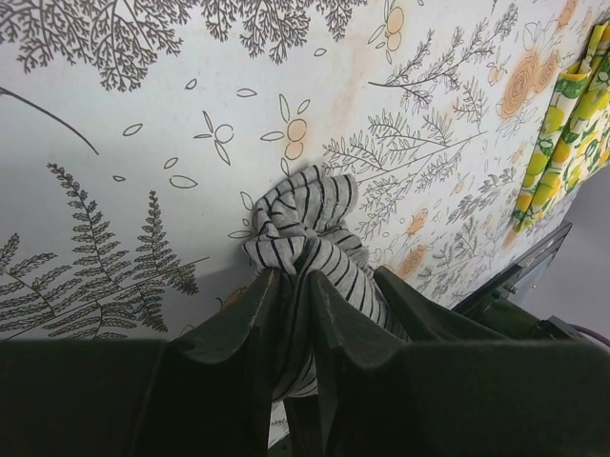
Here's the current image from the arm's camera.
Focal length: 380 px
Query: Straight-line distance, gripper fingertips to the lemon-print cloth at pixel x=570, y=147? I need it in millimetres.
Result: 314 millimetres
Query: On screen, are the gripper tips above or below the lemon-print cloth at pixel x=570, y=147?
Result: below
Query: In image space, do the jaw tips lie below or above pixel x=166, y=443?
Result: above
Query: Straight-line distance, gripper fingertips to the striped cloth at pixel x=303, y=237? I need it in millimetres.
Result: 16 millimetres
